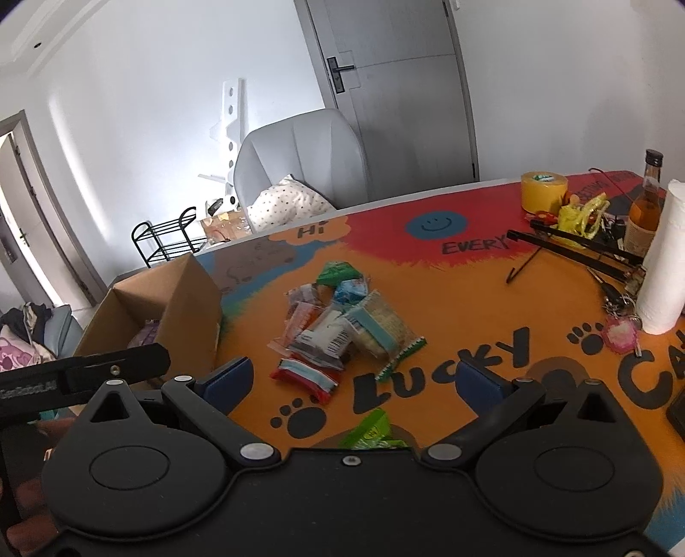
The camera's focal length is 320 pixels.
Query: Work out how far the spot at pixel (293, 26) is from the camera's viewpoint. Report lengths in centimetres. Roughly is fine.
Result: 142
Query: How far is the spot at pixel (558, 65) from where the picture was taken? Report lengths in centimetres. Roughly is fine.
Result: 68
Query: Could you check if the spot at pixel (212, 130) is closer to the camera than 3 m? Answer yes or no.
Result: yes
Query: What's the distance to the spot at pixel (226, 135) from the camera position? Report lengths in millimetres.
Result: 1715
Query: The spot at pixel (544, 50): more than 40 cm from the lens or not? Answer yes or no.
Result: yes
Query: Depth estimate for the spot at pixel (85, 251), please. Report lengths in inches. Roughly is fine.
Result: 86
